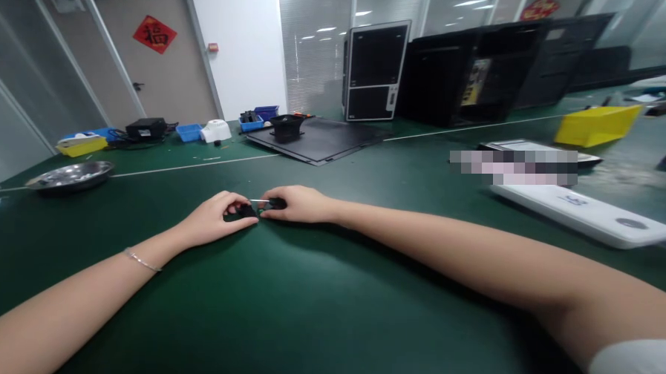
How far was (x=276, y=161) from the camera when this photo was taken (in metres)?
0.602

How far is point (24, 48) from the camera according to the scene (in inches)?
48.61

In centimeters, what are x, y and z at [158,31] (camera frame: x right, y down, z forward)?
(-177.8, -218.5, 179.9)

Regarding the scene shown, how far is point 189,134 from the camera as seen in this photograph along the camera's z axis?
78.3cm

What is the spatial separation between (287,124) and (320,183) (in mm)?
368

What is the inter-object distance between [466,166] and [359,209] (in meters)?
0.390

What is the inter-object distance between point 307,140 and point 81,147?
86.9cm

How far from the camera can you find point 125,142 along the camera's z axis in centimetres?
75.5

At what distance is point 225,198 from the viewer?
0.363 m

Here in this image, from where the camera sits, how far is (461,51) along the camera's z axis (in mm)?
711

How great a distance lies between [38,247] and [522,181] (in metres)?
1.168

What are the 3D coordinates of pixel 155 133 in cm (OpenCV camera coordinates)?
(-74.7, -29.8, 81.1)

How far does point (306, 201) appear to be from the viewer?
0.356 meters

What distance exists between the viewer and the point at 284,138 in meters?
0.742

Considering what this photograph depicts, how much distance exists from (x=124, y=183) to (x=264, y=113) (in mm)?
664

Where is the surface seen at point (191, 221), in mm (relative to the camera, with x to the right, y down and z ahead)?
(-199, 70, 305)

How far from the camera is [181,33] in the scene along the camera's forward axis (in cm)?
191.4

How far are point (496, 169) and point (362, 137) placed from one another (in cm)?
33.4
